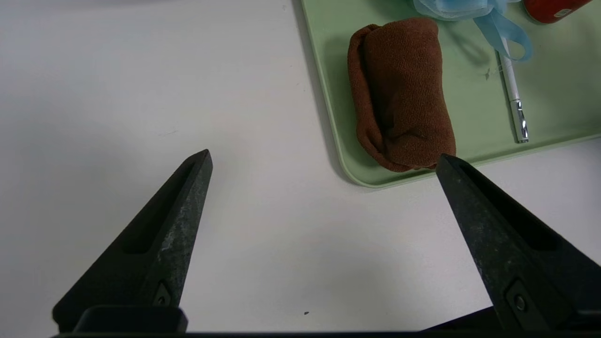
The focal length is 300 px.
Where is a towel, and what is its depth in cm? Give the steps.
Location: (402, 93)
Edges: (388, 23), (411, 169)
Size in the image = √((411 - 388)² + (169 - 23)²) = 148 px
Real size ≈ 12.4 cm
Distance = focal length · real size / size in the image = 300 · 12.4 / 148 = 25.1 cm
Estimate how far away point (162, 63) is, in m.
0.281
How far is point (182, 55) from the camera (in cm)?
28.5
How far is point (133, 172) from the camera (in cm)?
26.6
